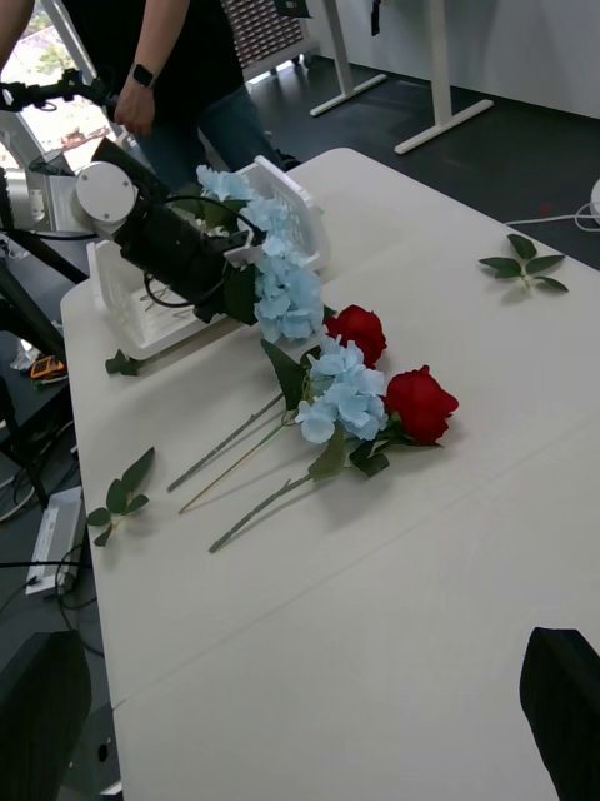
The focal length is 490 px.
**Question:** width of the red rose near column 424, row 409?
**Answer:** 0.08 meters

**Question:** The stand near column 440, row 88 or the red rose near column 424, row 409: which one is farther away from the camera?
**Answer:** the stand

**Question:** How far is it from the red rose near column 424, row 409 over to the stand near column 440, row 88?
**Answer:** 2.56 meters

